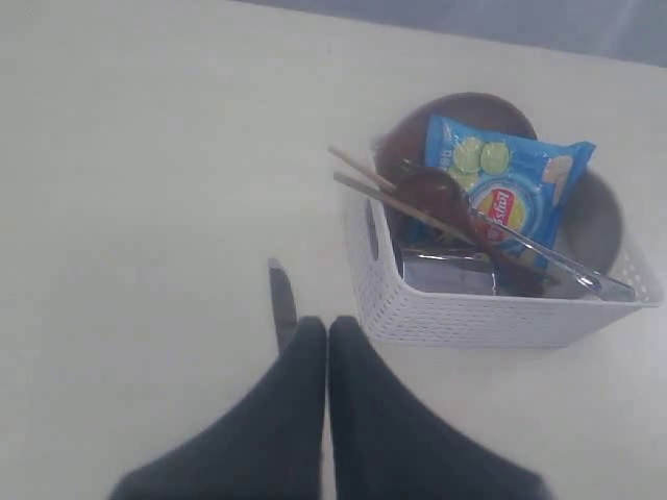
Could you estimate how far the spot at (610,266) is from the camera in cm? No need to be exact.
38 centimeters
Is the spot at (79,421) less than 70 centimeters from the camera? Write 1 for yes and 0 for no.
1
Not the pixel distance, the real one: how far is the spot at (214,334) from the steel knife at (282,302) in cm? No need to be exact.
6 centimeters
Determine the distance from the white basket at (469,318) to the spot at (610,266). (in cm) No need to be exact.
12 centimeters
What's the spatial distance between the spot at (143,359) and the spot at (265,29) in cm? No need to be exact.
42 centimeters
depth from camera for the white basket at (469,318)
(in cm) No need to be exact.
35 centimeters
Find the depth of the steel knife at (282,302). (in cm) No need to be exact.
40 centimeters
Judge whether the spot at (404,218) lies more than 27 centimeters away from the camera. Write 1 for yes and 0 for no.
1
